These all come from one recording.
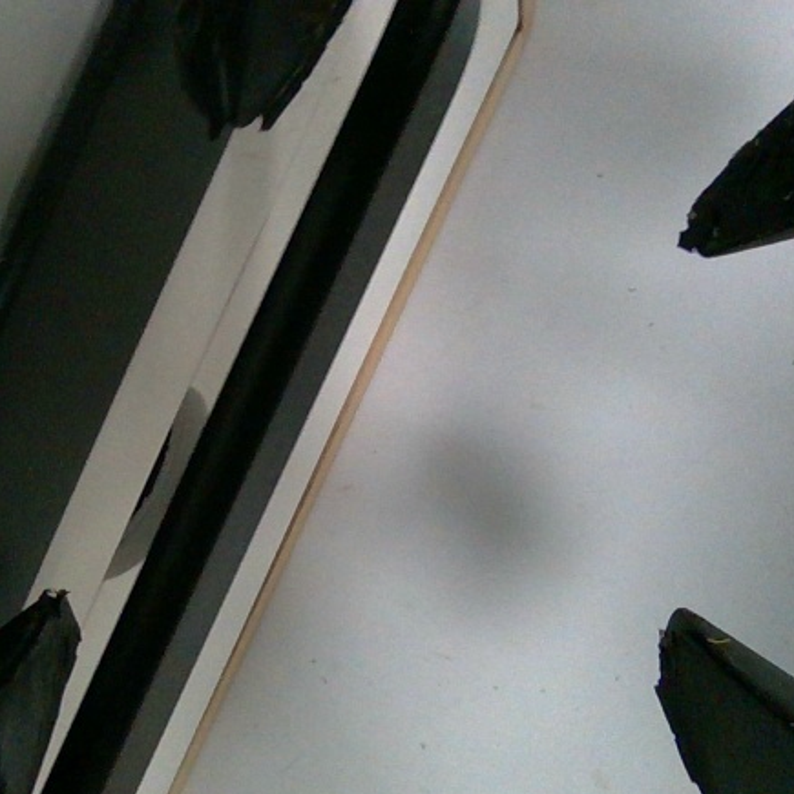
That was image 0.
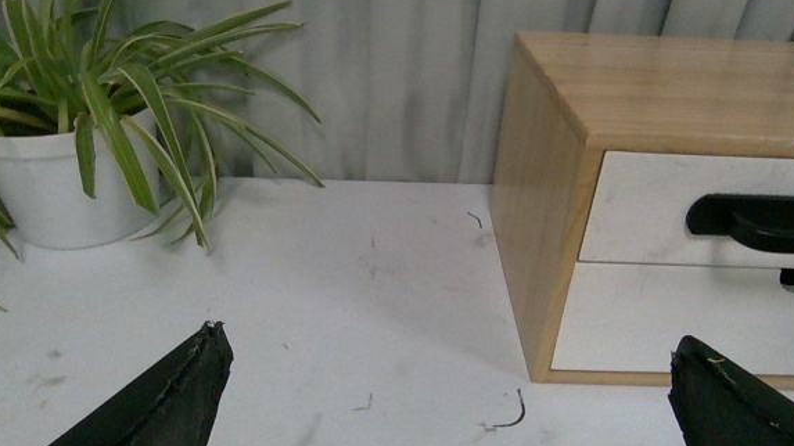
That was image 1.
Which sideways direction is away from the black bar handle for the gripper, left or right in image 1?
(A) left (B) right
A
